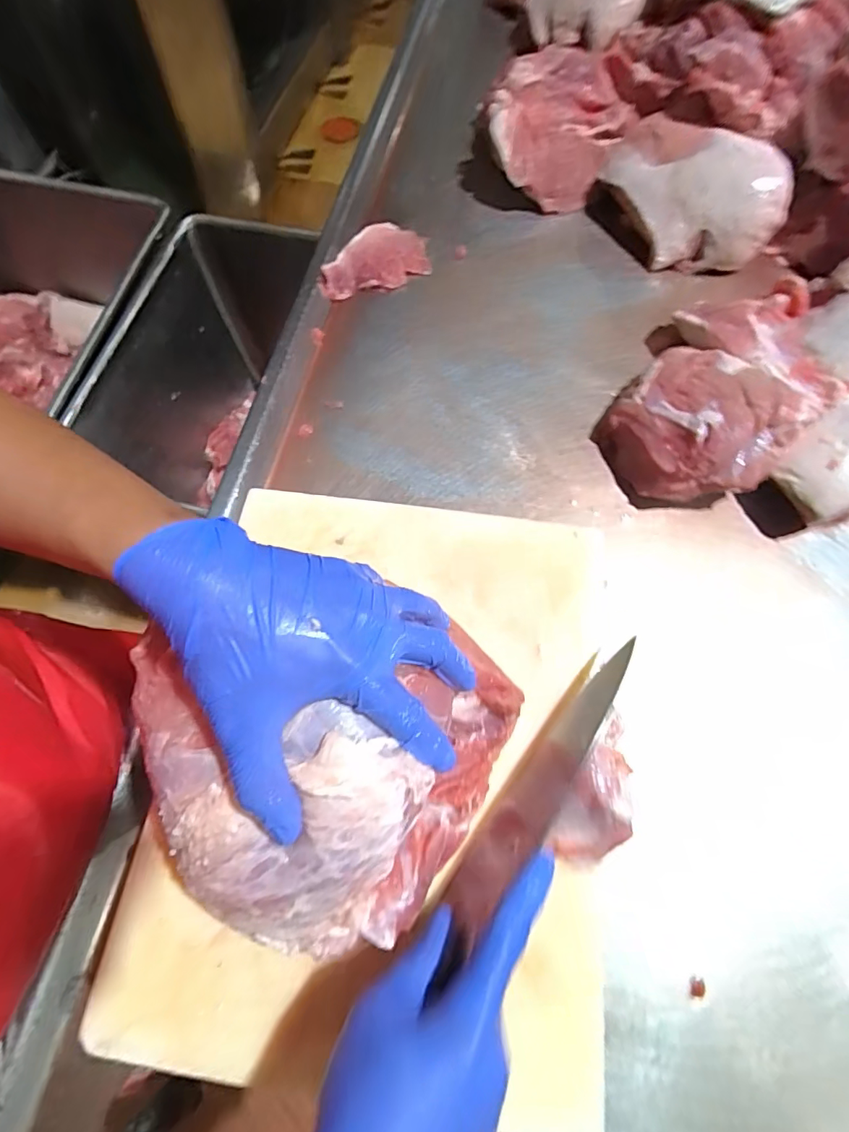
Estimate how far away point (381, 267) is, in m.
0.66
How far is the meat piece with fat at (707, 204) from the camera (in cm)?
67.8
